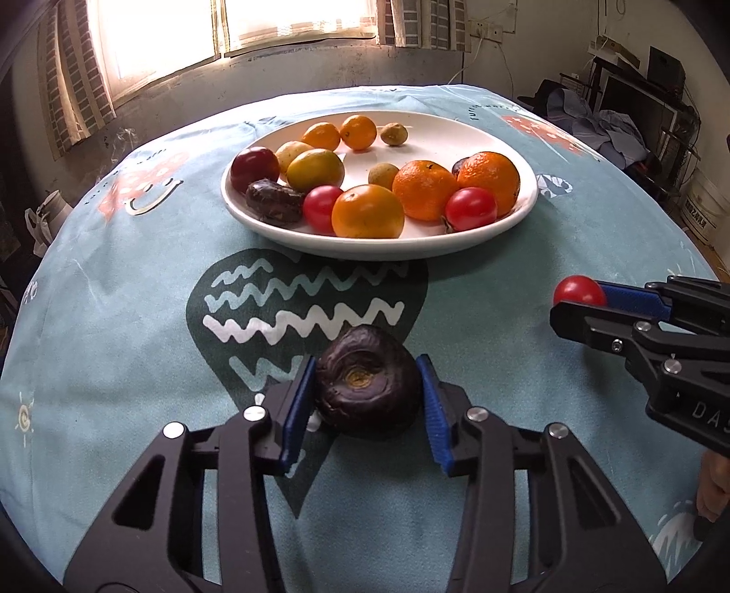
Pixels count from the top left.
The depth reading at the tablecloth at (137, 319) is 136 millimeters.
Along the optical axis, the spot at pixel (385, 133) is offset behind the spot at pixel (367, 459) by 155 millimeters.
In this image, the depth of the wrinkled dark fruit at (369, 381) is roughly 101 millimeters.
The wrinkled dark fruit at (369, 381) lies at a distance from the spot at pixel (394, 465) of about 39 millimeters.
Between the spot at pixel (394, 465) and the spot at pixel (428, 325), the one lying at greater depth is the spot at pixel (428, 325).
